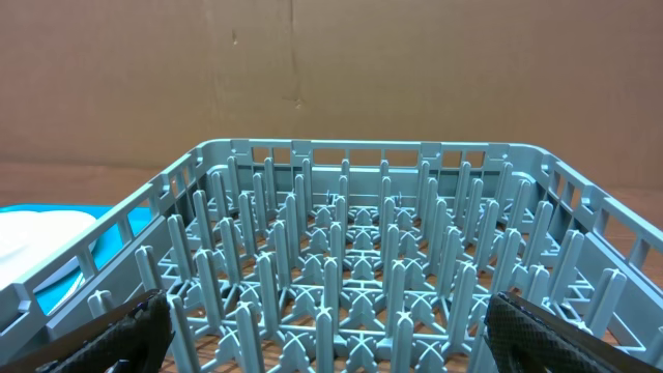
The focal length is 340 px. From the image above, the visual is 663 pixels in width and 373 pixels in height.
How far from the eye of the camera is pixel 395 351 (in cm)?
21.8

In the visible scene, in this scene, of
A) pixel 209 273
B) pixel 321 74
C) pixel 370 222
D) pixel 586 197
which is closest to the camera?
pixel 209 273

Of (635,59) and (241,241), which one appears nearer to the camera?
(241,241)

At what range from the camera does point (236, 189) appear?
0.475 metres

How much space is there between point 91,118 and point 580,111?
870mm

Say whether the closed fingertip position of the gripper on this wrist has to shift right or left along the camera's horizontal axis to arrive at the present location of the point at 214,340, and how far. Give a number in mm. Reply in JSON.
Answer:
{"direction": "left", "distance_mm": 98}

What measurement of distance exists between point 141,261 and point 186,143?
1.355 feet

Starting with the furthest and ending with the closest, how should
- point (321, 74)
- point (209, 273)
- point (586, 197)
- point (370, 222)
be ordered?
1. point (321, 74)
2. point (370, 222)
3. point (586, 197)
4. point (209, 273)

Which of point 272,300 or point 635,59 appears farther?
point 635,59

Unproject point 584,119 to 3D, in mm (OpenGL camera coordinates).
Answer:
(410, 104, -532)

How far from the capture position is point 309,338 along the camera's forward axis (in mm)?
270

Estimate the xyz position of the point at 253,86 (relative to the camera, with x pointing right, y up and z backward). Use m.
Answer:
(-0.130, 0.170, -0.580)

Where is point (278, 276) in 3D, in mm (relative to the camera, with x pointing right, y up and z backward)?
(-50, -90, -332)

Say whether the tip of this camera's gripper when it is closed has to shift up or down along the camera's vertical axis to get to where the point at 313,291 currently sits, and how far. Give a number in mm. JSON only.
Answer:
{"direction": "down", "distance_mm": 66}

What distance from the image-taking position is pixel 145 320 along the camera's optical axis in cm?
8.3

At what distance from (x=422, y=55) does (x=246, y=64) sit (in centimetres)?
28.9

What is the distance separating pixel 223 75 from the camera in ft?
1.900

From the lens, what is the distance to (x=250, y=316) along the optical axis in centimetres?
21.4

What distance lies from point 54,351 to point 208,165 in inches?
17.82

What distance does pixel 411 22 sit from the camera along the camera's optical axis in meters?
0.511

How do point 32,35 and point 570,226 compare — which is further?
point 32,35

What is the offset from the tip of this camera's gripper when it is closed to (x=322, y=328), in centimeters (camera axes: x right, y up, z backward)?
(-0.3, -5.7, -11.9)

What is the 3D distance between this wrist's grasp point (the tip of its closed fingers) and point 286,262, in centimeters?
23.7

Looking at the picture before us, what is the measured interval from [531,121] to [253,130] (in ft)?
1.555

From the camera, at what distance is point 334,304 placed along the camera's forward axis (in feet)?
0.909

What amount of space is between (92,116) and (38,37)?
0.503 ft

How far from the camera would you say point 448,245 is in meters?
0.303
